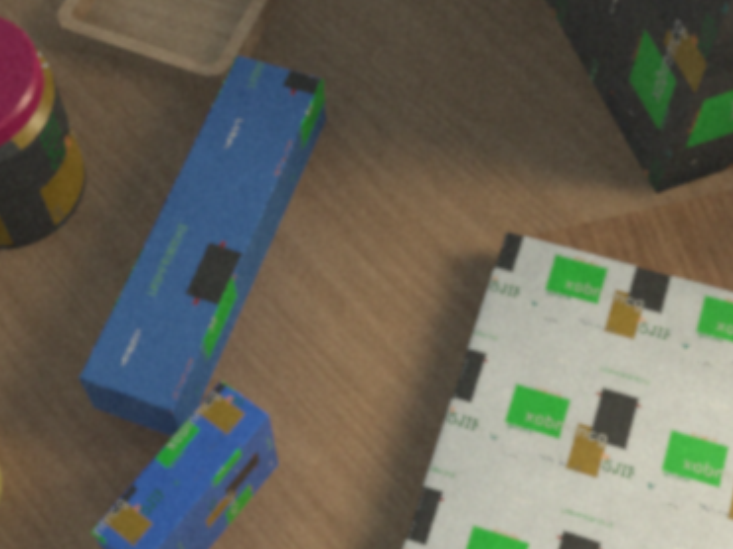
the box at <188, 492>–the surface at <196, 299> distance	11 cm.
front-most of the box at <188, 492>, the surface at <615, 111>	The box at <188, 492>.
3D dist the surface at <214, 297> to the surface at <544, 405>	16 cm.
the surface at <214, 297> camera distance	61 cm.
